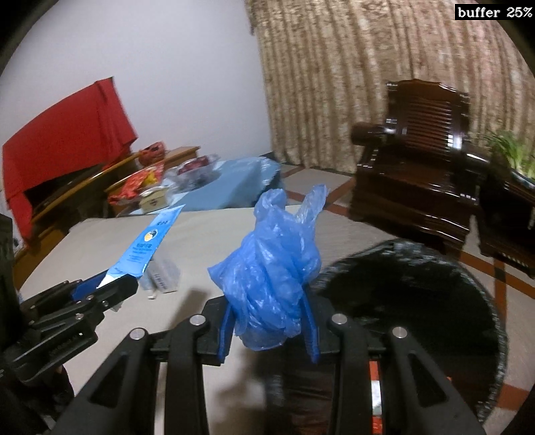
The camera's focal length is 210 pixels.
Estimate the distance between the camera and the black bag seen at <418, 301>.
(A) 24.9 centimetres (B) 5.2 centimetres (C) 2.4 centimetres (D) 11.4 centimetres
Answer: A
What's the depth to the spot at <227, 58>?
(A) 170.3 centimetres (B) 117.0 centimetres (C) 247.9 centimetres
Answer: A
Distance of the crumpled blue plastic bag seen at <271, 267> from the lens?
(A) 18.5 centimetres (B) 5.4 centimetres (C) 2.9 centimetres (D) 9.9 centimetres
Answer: D
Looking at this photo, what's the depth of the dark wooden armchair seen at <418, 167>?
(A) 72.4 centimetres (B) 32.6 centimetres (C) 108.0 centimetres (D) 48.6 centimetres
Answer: C
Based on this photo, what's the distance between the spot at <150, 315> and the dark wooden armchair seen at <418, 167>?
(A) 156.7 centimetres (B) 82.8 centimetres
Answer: A
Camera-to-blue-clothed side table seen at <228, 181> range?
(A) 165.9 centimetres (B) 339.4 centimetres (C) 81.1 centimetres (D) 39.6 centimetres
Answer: C
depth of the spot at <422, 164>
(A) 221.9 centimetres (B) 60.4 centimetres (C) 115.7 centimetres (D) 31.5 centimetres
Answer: C
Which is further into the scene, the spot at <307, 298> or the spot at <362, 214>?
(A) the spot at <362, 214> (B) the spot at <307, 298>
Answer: A
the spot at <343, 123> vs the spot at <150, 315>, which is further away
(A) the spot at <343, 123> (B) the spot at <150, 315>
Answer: A
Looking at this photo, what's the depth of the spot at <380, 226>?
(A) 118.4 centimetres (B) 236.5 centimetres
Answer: A
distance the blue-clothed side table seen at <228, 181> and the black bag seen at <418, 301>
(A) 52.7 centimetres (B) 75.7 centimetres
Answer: B
